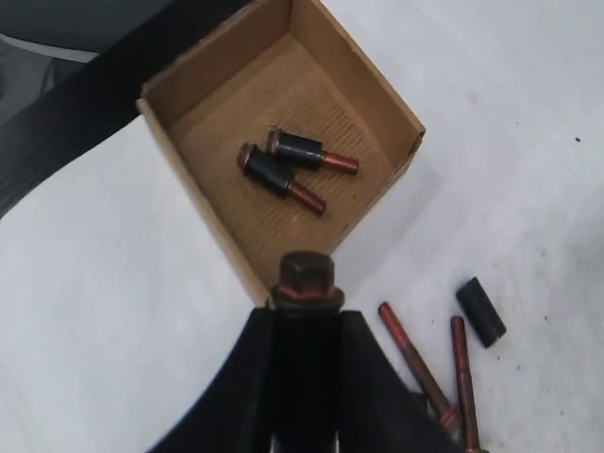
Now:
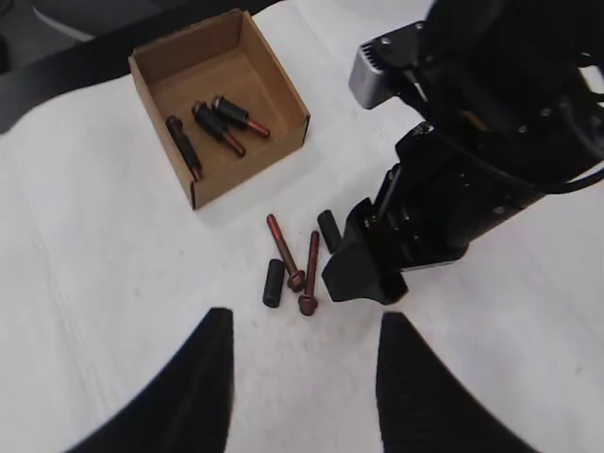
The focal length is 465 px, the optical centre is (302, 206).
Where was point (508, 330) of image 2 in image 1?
out of view
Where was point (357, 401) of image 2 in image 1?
out of view
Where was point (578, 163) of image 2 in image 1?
moved
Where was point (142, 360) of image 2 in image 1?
out of view
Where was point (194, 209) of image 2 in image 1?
hidden
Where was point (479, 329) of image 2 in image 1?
out of view
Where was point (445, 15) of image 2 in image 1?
moved
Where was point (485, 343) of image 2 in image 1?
out of view
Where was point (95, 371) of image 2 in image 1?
out of view
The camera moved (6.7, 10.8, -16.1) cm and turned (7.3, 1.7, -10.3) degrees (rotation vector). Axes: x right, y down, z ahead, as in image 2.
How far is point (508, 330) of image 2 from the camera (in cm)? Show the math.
Same point in image 1: out of view, so can't triangulate
Depth by eye ≈ 43.1 cm
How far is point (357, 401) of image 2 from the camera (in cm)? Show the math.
Same point in image 1: out of view, so can't triangulate
Depth by eye ≈ 38.5 cm
